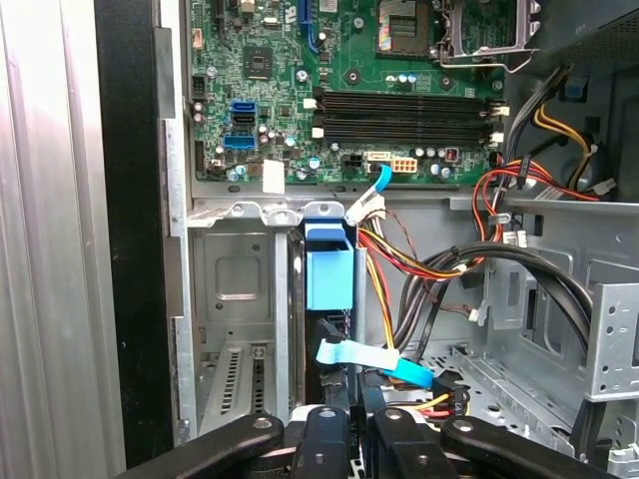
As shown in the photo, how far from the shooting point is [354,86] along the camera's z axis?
0.31 meters

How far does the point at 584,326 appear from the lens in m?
0.23

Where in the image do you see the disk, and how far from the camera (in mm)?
(328, 275), 177 mm

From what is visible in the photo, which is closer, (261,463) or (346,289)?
(261,463)

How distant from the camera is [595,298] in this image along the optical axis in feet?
0.64

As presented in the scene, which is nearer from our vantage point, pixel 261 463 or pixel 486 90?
pixel 261 463

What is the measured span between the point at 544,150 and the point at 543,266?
14.9 centimetres

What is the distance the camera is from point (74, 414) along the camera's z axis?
1.084 feet

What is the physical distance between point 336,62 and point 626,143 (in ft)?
0.84

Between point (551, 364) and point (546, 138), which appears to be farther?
point (546, 138)

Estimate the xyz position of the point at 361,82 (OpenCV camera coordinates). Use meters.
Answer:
(0.033, -0.127, 0.308)

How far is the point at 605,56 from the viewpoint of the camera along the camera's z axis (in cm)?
29.5

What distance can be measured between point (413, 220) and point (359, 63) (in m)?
0.14

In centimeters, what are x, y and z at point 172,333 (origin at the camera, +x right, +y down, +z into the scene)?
(-5.9, 3.6, 15.8)

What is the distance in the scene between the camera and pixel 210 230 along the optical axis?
1.053 ft

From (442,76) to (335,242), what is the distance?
212 mm

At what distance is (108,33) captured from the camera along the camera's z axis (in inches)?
5.38

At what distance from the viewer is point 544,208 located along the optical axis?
11.00 inches
